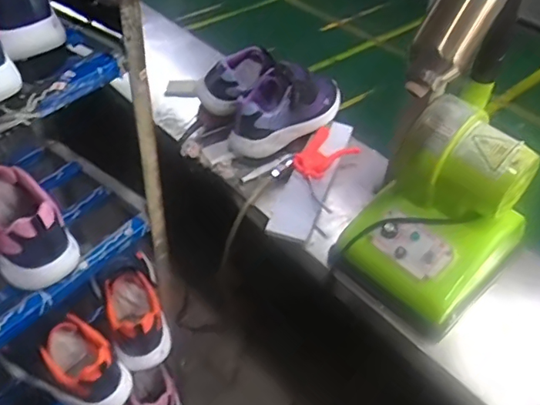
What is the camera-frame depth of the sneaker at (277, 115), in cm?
96.3
